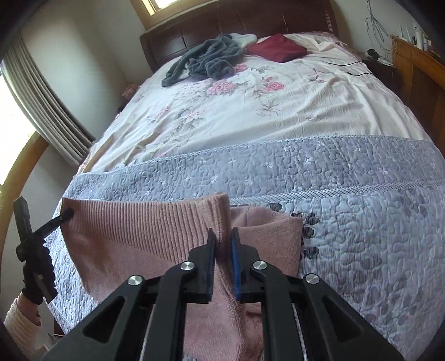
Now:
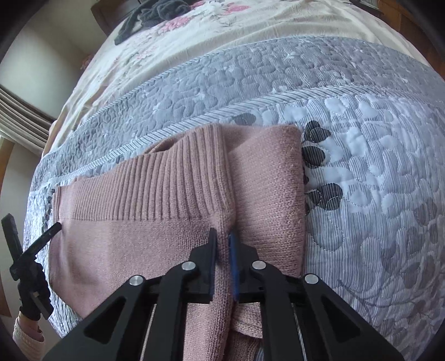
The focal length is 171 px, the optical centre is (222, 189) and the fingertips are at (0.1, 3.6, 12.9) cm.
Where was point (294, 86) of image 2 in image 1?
[306, 188]
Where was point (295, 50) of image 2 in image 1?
[312, 155]
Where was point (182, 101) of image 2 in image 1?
[236, 182]
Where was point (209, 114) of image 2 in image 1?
[254, 197]
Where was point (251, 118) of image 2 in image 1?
[279, 206]
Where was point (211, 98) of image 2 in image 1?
[256, 186]
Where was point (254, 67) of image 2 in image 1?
[285, 167]
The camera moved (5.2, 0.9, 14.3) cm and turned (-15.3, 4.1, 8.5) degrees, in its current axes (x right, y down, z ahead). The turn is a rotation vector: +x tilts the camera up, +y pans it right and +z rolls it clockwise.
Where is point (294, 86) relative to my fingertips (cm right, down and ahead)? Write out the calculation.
In image 1: (306, 188)
Lens distortion: too large to triangulate
Depth by eye: about 14.9 cm
Right of the camera: about 7.8 cm
Down from the camera: about -11.2 cm
Offset = (right, down, depth) - fingertips = (7.8, -11.2, 14.9) - (0.1, 3.6, 12.9) = (7.7, -14.8, 2.0) cm
If I closed now, would that point be between the fingertips? no
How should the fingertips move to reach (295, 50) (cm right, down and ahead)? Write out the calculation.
In image 1: (312, 155)
Lens distortion: too large to triangulate
Depth by eye: about 16.2 cm
Right of the camera: about 10.1 cm
Down from the camera: about -19.2 cm
Offset = (right, down, depth) - fingertips = (10.1, -19.2, 16.2) - (0.1, 3.6, 12.9) = (10.0, -22.8, 3.3) cm
If I closed now, would that point be between the fingertips? no
